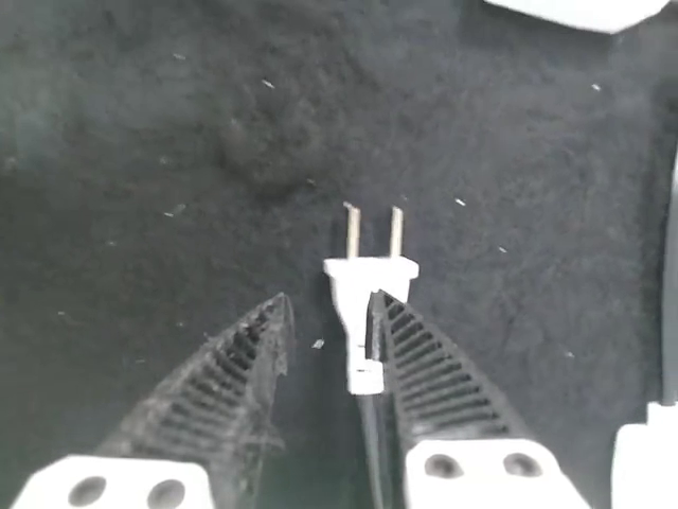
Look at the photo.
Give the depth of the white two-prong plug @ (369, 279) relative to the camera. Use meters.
0.134

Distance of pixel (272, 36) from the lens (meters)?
0.135

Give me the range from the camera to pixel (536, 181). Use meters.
0.148

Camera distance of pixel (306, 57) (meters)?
0.137

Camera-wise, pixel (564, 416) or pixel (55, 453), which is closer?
pixel (55, 453)

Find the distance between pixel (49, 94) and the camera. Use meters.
0.127

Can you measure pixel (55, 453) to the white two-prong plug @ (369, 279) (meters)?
0.097

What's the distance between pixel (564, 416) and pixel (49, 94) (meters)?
0.175

